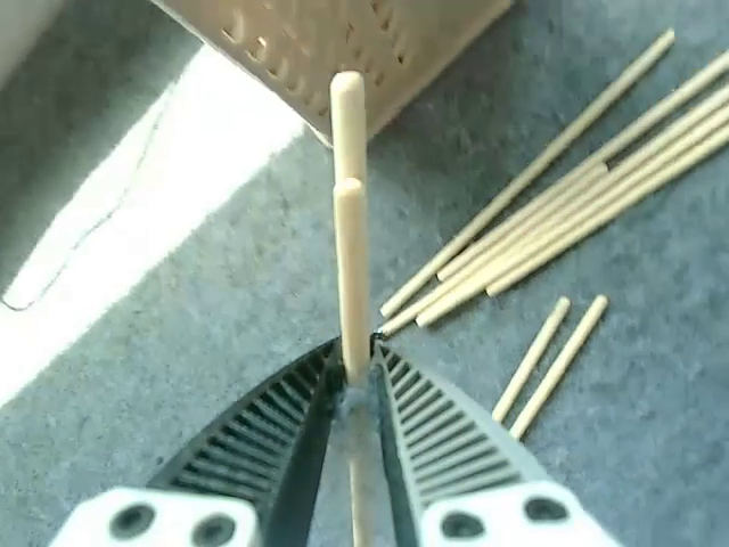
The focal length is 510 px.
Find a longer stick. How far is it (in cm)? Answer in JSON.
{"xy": [641, 65], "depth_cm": 24.9}
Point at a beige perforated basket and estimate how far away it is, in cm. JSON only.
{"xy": [292, 42], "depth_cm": 19.4}
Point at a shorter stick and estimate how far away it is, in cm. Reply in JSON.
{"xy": [560, 310], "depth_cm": 25.2}
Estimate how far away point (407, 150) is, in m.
0.286
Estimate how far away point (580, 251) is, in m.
0.256
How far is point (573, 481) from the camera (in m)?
0.248
